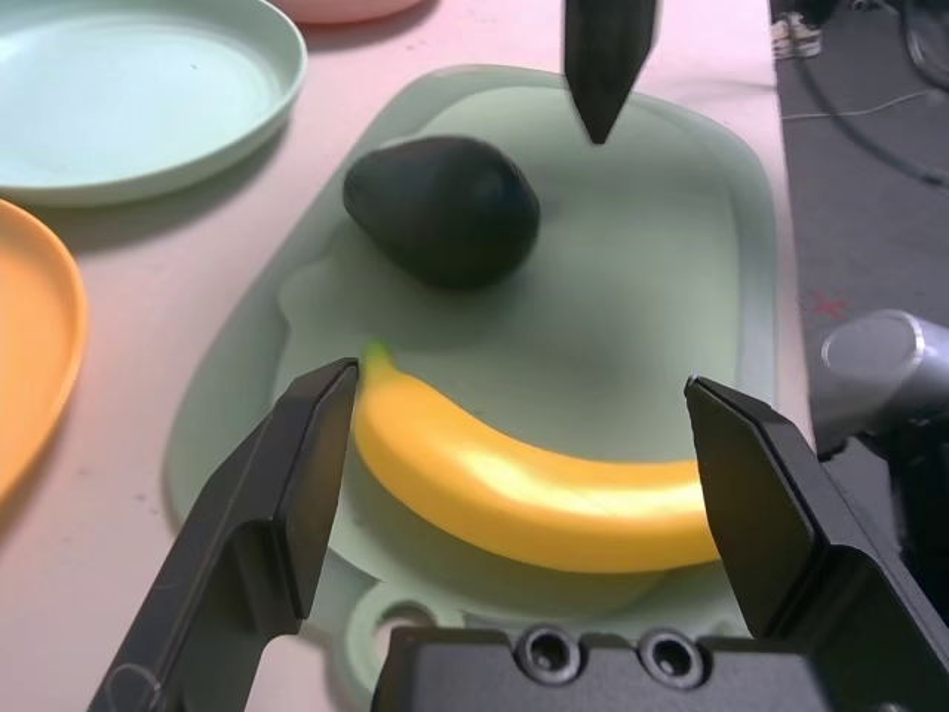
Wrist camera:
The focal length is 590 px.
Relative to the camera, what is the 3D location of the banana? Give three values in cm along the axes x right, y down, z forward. [2.0, 4.5, 17.7]
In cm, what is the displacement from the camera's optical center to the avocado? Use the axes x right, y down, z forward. [-1.2, -6.0, 22.5]
